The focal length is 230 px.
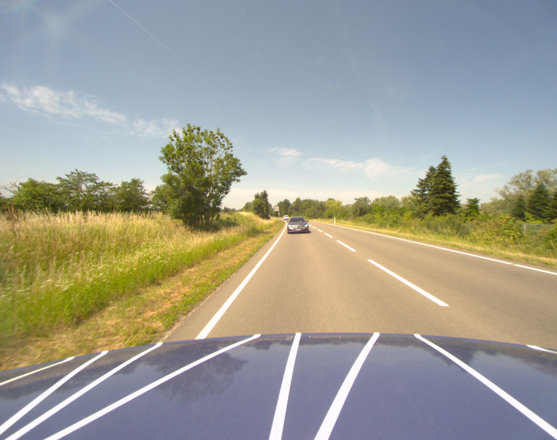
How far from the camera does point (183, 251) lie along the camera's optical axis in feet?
29.3

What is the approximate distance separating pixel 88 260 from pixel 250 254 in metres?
5.41

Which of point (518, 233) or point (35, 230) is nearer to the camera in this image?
point (35, 230)

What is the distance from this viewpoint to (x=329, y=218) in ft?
200

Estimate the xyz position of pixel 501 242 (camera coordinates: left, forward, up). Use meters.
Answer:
(-11.69, 11.10, -1.21)

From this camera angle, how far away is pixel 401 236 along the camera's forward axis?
14680 mm

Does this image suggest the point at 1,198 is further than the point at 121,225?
Yes

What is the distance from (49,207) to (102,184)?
6.55 metres

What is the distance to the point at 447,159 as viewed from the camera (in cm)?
3672

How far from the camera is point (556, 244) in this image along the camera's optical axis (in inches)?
312

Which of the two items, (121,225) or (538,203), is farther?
(538,203)

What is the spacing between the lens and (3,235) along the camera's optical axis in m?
6.69

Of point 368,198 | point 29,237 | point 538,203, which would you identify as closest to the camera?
point 29,237

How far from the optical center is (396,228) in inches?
872

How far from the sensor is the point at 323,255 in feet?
30.2

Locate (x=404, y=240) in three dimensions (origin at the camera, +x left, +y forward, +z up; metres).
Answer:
(-7.33, 12.83, -1.19)

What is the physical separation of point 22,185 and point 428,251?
42.0m

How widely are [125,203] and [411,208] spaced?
77943 mm

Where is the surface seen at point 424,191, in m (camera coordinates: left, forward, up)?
(-39.99, 59.57, 7.77)

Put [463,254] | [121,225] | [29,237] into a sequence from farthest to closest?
[121,225] → [463,254] → [29,237]

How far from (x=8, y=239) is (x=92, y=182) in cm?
3205

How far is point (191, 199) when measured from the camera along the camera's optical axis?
665 inches

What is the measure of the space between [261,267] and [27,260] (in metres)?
5.53
